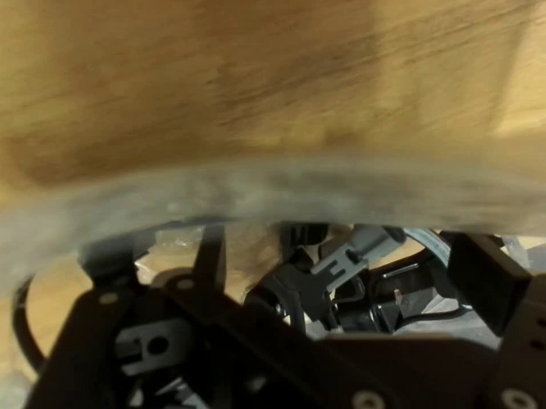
Can you measure the spot at (326,24) to the spot at (114,105)? [centimeters] Answer: ~8.0 centimetres.
Can you measure the spot at (205,258) to the spot at (418,21)? [centimeters] Answer: ~11.4 centimetres.
Can you measure the spot at (172,161) to the spot at (141,325)? [centimeters] Answer: ~8.0 centimetres.
How far back from the spot at (114,105) is the spot at (172,161) along the optical axis? [centimeters] Answer: ~2.4 centimetres.
